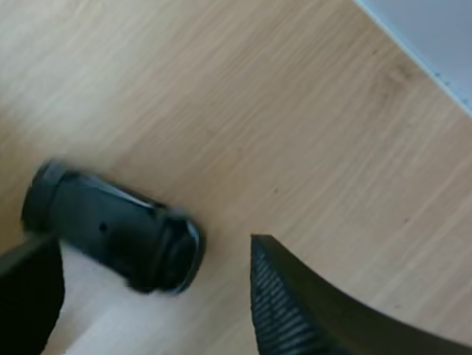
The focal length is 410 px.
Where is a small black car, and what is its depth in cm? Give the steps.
Location: (114, 227)
Edge pixels: (29, 186), (197, 270)
Size in pixels = sqrt((197 - 29)**2 + (270 - 186)**2) = 188 px
True size ~ 7.3 cm
Depth = focal length * true size / size in pixels = 410 * 7.3 / 188 = 15.9 cm
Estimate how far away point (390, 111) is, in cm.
15.4
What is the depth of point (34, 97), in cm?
16.4
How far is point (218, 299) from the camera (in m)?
0.154
